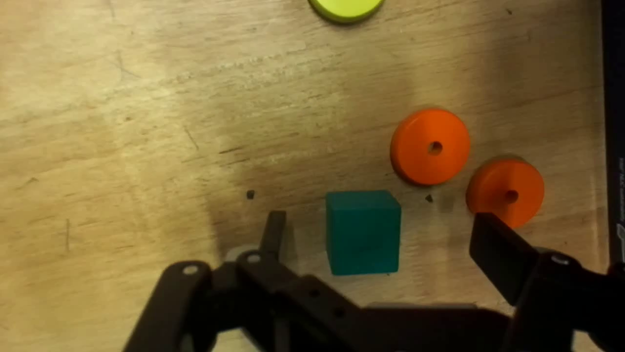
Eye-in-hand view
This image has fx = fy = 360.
**Please report the distance between the lens and the green block at (364, 234). Give it in cm.**
15.9 centimeters.

**How far would I have to move to get from pixel (300, 215) to the green block at (364, 234) in a straight line (cm)?**
3.8 centimeters.

**Could you tell me how far apart pixel (605, 64) and pixel (292, 252) really are (cm)?**
18.0 centimeters.

**Depth of pixel (292, 252) from the viewer (cm)?**
18.8 centimeters.

**Tell me the distance between pixel (145, 187) and pixel (497, 155). Give it in cm.**
17.6 centimeters.

**Can you measure pixel (410, 169) to pixel (563, 239) (cm)?**
10.5 centimeters.

